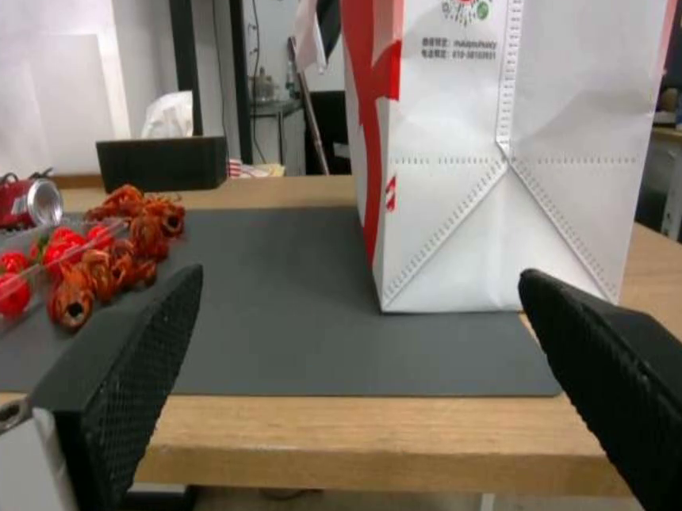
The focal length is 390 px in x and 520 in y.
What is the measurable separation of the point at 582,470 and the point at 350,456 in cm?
11.3

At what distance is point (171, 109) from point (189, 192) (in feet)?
0.455

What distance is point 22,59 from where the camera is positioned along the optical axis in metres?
0.780

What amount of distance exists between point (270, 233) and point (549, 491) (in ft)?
1.259

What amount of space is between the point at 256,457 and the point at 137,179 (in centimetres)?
66.8

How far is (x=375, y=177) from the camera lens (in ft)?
1.055

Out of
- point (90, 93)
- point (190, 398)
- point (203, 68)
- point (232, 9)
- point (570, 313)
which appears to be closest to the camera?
point (570, 313)

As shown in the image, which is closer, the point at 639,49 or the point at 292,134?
the point at 639,49

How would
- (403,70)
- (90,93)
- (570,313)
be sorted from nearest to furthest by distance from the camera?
1. (570,313)
2. (403,70)
3. (90,93)

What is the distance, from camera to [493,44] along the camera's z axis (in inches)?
10.67

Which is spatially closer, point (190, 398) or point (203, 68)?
point (190, 398)

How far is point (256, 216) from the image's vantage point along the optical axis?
0.569 metres

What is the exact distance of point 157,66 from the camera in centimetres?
91.5

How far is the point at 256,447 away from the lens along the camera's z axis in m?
0.200

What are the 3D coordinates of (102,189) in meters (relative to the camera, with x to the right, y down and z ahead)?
(-0.503, -0.104, 0.783)

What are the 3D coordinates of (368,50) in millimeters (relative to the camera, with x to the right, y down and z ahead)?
(22, -126, 315)

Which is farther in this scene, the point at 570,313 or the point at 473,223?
the point at 473,223

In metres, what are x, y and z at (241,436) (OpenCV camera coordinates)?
(-0.055, 0.074, 0.206)

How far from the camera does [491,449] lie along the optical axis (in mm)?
194

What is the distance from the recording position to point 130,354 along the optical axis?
77 millimetres

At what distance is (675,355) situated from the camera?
8.2cm

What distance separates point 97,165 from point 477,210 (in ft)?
2.669

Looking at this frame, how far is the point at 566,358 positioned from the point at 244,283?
31.4 centimetres
